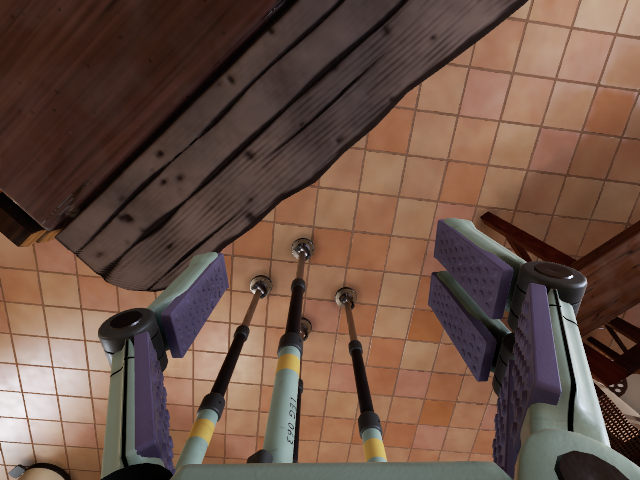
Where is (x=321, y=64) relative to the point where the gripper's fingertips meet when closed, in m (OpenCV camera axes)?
(-0.002, -0.216, 0.202)

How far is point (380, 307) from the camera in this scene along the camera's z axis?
133.8 cm

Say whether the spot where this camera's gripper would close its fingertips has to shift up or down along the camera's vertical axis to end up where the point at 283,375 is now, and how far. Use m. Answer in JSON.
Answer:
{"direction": "down", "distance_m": 0.223}

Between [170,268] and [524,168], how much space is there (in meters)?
1.328

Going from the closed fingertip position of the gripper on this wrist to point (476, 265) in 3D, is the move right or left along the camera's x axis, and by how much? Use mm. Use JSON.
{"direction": "right", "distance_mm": 49}

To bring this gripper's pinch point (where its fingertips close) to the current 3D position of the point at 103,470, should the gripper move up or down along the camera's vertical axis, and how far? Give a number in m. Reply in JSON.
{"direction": "down", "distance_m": 0.027}

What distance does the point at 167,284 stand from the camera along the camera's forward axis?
40.4 cm

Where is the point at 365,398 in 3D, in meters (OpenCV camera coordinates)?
(0.116, 0.403, 0.742)

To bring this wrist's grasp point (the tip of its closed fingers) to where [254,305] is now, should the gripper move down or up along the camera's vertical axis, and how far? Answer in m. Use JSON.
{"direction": "down", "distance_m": 0.230}

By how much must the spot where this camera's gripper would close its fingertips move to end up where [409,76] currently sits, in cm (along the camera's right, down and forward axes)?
(9.9, -20.5, 20.7)

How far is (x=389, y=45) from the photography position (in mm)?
328

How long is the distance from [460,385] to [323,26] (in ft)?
5.436

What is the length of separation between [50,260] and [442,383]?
6.197ft

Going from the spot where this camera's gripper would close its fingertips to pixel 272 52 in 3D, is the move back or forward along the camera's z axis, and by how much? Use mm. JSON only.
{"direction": "forward", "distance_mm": 198}

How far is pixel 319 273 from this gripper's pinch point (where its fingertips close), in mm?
1164

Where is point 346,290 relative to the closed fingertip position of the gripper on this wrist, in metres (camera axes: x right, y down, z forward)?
(0.113, 0.207, 1.158)

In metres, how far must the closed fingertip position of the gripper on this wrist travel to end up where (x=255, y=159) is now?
0.271

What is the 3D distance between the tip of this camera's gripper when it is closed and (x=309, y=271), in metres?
1.161

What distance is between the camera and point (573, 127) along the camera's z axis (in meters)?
1.134

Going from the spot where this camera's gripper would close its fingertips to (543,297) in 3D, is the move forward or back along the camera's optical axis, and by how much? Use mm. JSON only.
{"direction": "back", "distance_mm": 59}
